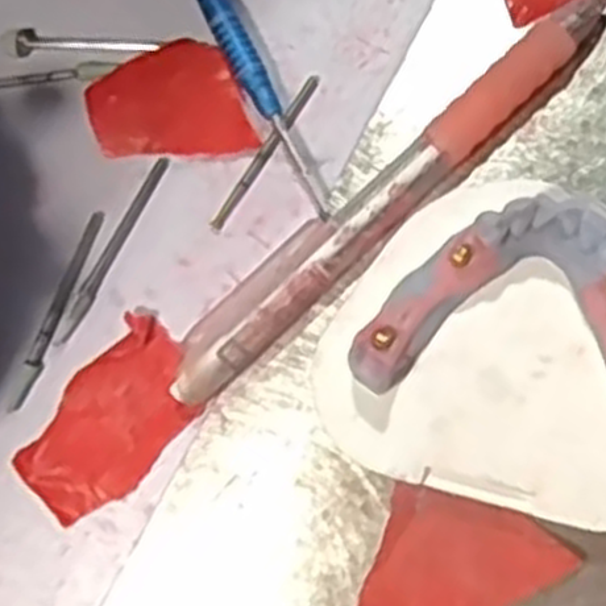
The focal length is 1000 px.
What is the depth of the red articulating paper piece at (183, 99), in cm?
24.4
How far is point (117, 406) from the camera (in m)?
0.22
